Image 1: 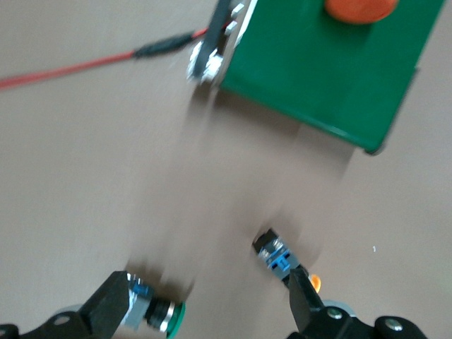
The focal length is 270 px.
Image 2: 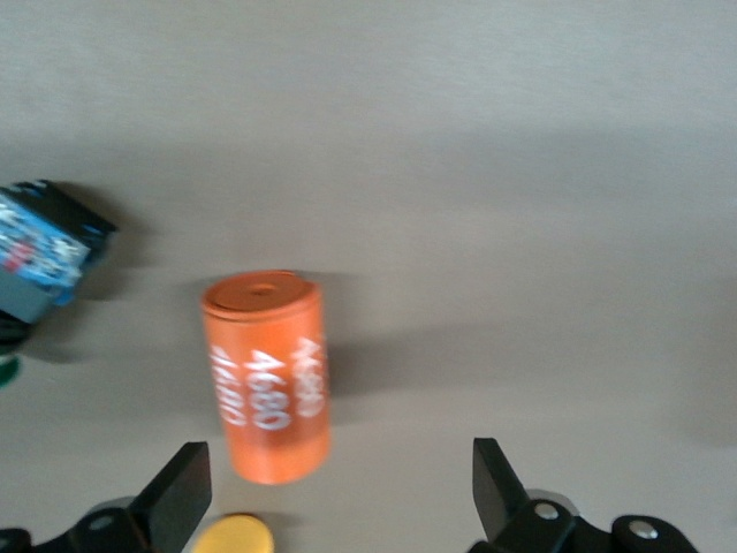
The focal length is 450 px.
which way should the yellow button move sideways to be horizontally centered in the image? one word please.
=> right
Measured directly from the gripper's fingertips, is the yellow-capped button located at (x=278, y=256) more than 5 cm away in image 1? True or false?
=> true
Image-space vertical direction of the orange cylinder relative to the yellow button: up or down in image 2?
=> up
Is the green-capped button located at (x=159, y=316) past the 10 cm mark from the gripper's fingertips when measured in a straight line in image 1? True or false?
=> true
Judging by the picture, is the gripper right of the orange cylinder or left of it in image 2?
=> right
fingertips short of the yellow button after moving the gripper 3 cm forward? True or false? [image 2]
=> true
